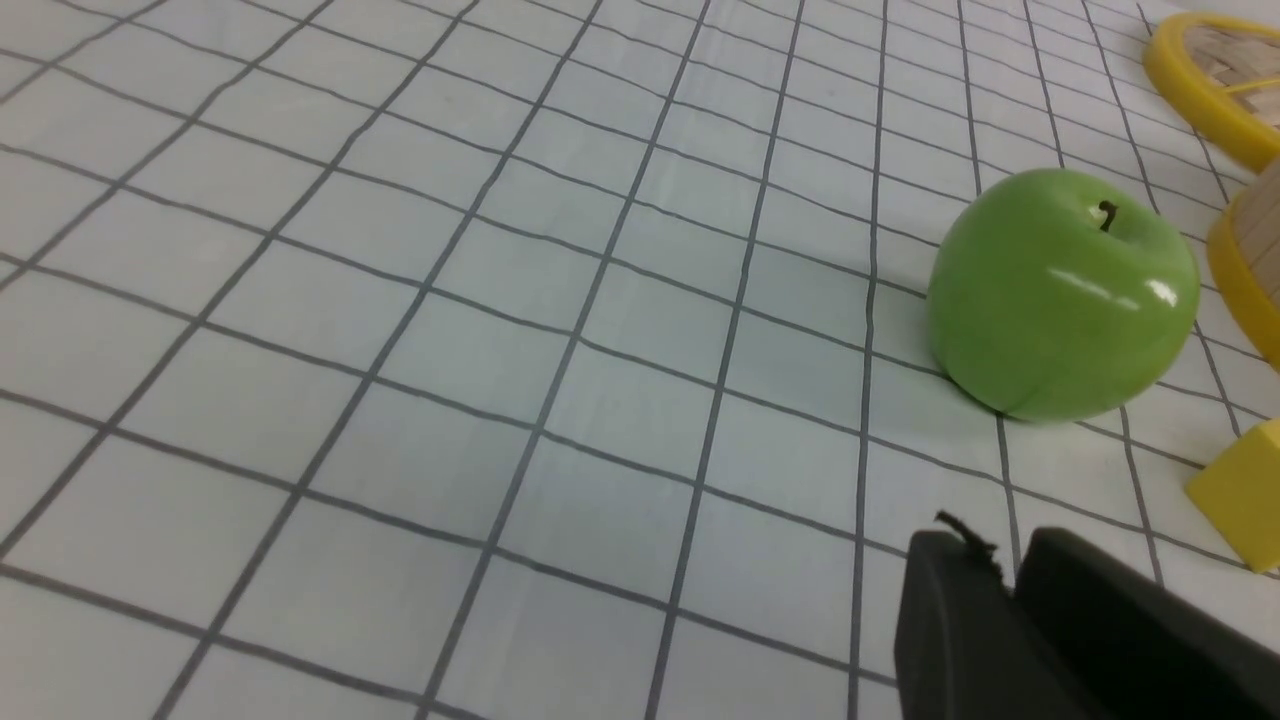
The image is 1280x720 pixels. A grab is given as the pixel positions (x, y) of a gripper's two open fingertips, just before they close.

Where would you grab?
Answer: [[931, 221], [1180, 389]]

